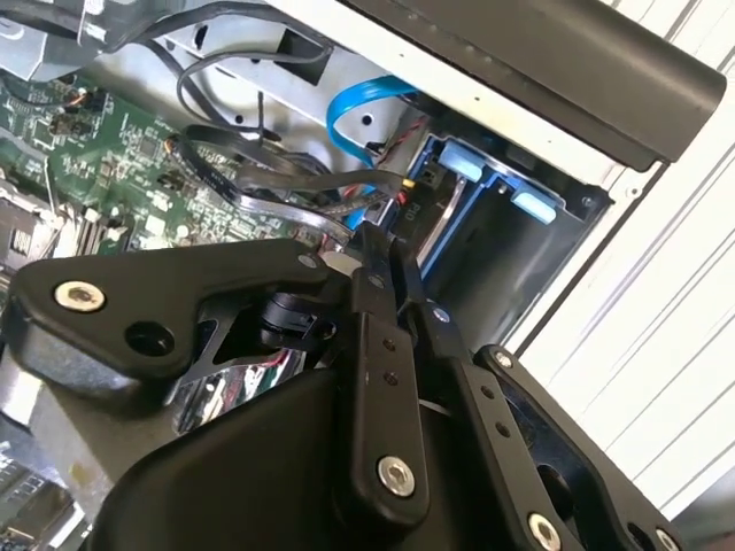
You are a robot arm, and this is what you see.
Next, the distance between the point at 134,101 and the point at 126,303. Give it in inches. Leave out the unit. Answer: 12.0
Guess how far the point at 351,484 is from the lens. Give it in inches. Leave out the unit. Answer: 2.4
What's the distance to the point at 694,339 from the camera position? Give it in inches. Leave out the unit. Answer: 13.3
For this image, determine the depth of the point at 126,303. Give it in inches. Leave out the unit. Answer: 2.9
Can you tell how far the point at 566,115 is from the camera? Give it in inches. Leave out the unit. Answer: 5.7
